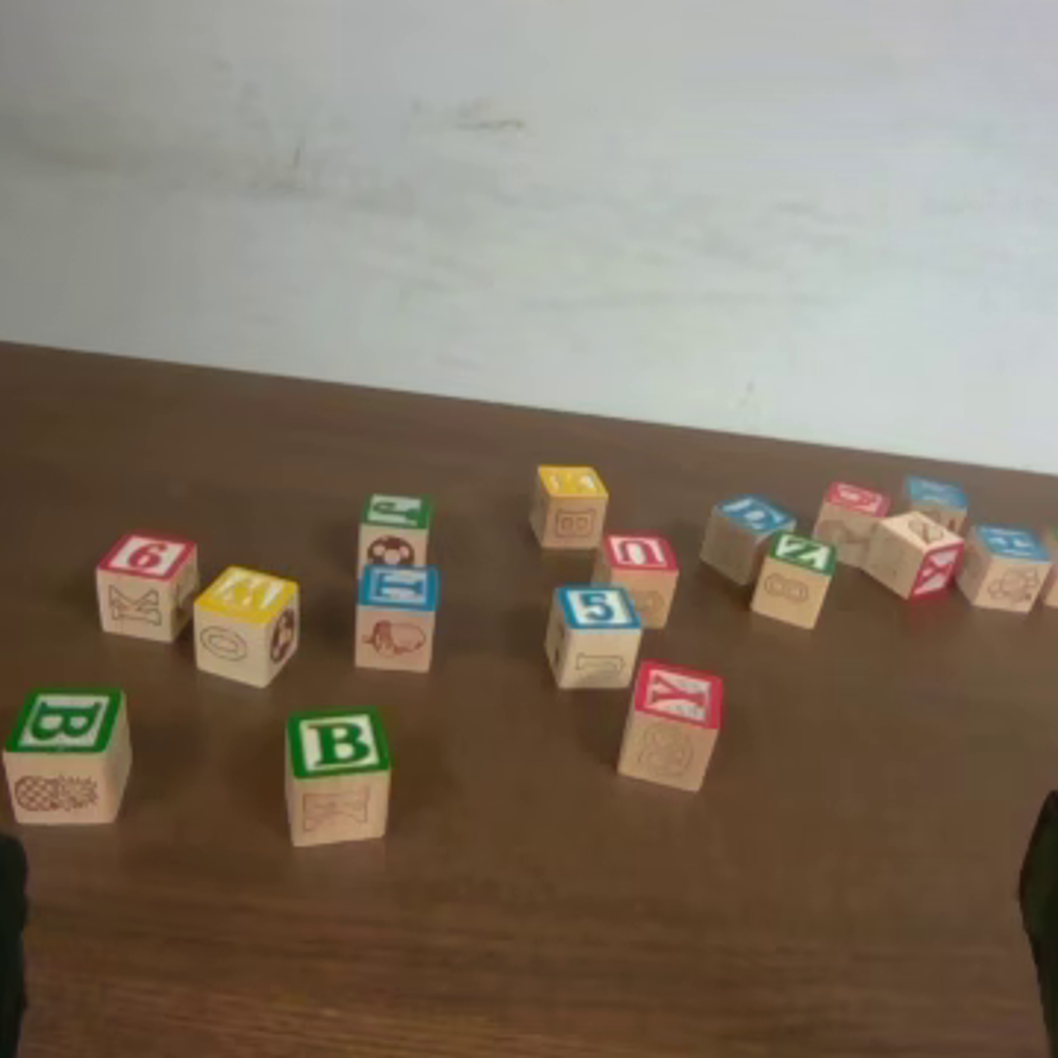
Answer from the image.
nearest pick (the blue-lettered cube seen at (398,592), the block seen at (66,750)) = The block
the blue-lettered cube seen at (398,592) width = 29 mm
